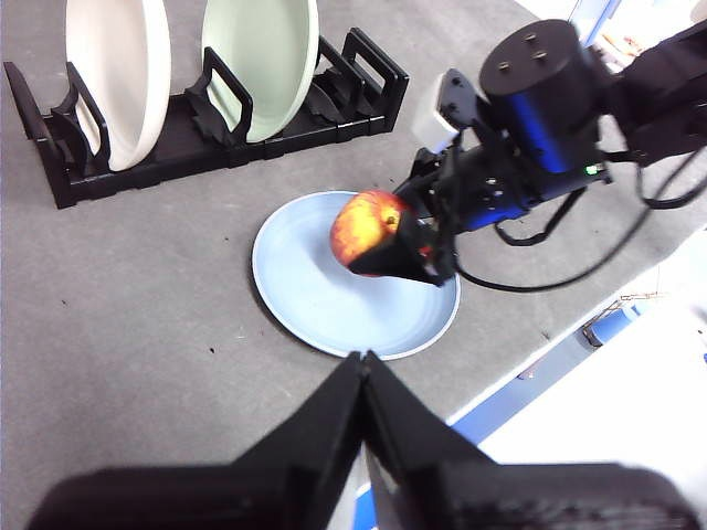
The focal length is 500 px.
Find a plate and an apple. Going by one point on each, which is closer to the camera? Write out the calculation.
Plate: at (343, 311), depth ≈ 45.5 cm
Apple: at (369, 218), depth ≈ 41.2 cm
Comparison: 41.2 < 45.5
Closer to the camera: apple
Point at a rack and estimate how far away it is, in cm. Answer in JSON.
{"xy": [347, 105], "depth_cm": 61.4}
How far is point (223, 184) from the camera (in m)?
0.527
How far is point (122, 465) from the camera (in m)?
0.343
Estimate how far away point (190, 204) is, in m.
0.500
